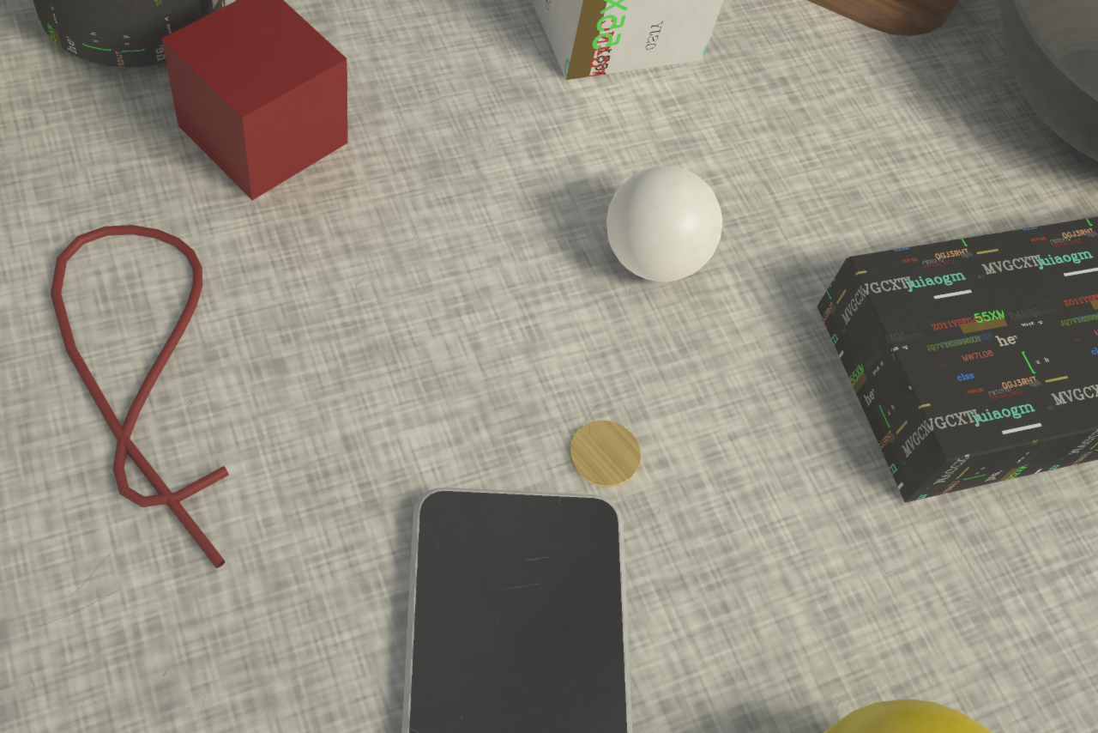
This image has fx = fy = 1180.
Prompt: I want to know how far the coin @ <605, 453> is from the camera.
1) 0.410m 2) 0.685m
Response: 1)

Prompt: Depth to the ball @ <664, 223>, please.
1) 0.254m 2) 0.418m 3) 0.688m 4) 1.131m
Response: 2)

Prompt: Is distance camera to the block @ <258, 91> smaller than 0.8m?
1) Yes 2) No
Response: 1)

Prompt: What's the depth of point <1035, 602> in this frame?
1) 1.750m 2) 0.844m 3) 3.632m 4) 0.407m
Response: 4)

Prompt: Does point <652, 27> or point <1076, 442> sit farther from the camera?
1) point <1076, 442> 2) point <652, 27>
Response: 2)

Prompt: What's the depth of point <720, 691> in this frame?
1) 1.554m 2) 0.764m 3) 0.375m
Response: 3)

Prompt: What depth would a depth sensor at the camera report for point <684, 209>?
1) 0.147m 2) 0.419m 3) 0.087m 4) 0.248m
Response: 2)

